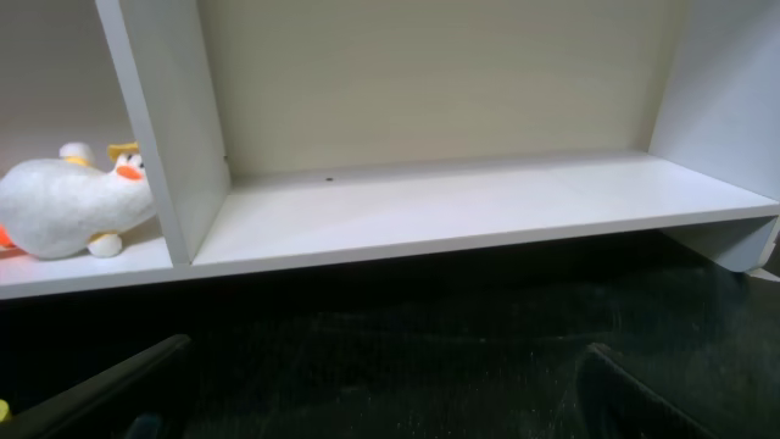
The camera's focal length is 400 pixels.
Question: What is the separation between the fingertips and the white duck plush at pixel x=71, y=206?
Answer: approx. 11.7in

